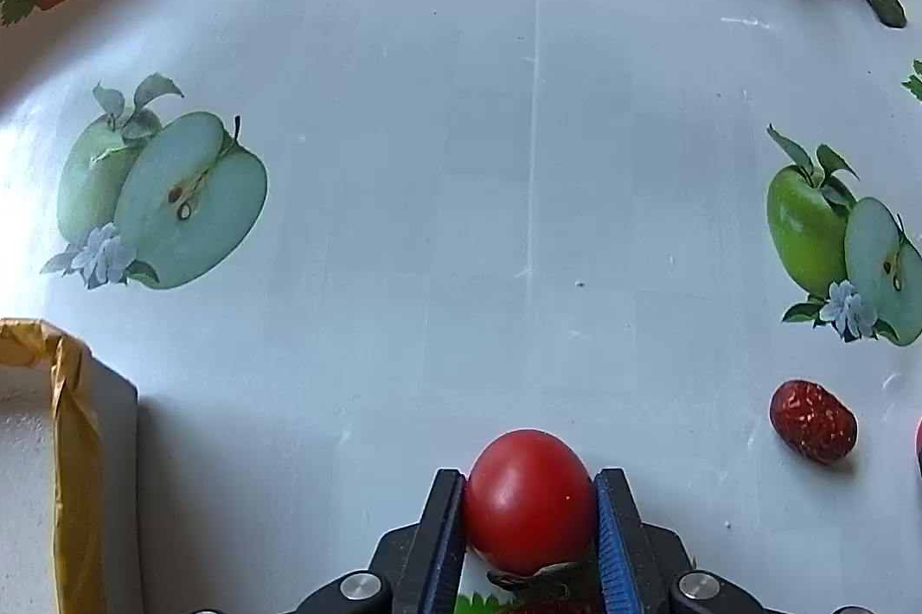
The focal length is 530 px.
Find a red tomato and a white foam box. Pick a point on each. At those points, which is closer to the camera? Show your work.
Red tomato: at (528, 500), depth ≈ 10.4 cm
White foam box: at (74, 437), depth ≈ 8.3 cm
Depths: 8.3 < 10.4
Closer: white foam box
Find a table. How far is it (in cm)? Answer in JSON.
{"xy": [467, 169], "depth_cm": 15.0}
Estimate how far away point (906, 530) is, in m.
0.140
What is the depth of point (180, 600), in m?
0.104
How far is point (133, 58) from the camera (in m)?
0.138
